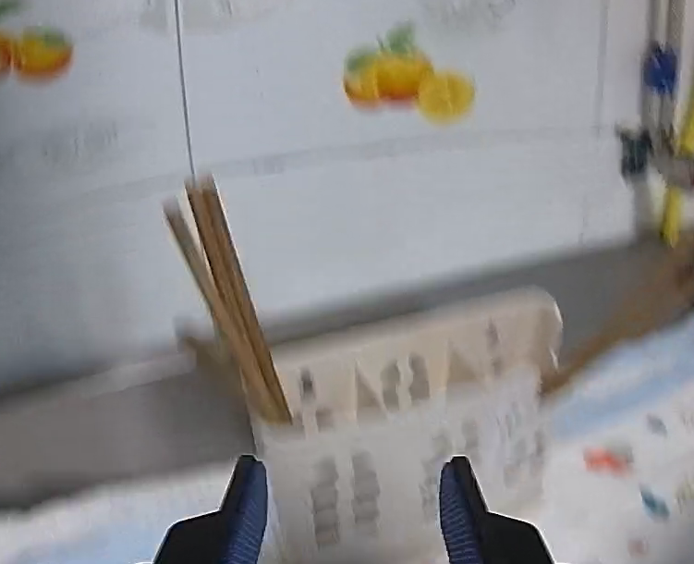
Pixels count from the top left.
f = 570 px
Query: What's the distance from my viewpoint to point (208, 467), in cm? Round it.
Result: 39 cm
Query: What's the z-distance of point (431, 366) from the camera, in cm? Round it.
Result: 34 cm
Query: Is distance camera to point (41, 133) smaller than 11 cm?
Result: no
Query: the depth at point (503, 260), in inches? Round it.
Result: 18 in
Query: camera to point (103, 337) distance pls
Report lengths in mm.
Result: 350 mm
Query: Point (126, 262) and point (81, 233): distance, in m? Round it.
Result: 0.03 m
